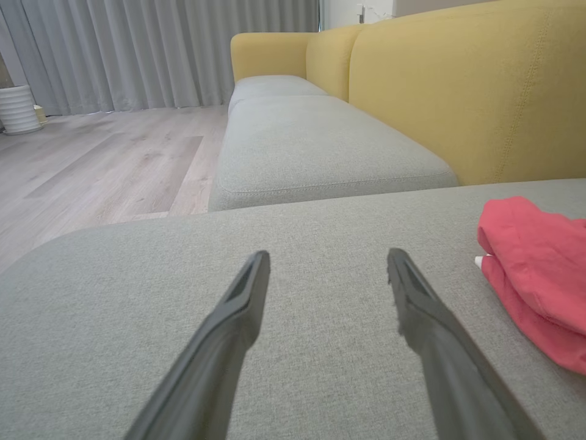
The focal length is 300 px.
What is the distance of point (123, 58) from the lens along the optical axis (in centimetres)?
327.2

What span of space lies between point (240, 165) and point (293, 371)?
534mm

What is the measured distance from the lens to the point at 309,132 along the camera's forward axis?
80.9 cm

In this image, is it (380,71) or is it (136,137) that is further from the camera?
(136,137)

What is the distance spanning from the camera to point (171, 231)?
0.40m

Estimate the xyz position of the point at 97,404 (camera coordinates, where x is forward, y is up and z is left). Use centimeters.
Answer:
(20.3, -12.3, 13.1)

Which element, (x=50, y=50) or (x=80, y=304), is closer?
(x=80, y=304)

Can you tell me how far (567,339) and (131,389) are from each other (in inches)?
11.99

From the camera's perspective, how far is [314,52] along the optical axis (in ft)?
7.17

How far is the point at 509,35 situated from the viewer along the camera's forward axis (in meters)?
0.54

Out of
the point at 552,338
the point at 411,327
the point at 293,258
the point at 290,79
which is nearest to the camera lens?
the point at 411,327

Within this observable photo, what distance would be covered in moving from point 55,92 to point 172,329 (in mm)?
4162

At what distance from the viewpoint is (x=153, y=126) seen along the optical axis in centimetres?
275.2

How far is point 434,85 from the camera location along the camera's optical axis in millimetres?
782

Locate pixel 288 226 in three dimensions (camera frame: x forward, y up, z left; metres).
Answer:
(0.383, -0.008, 0.005)

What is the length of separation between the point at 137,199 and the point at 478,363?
154.8 centimetres

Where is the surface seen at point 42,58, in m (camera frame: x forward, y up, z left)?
(3.193, 1.613, 2.504)

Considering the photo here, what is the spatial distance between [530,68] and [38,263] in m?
0.83

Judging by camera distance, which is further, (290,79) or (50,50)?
(50,50)

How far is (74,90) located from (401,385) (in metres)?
4.23

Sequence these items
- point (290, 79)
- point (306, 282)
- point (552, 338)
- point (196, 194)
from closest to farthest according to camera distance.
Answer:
point (552, 338) < point (306, 282) < point (196, 194) < point (290, 79)

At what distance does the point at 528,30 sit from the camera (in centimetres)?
50.8

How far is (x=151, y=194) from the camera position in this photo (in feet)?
4.78
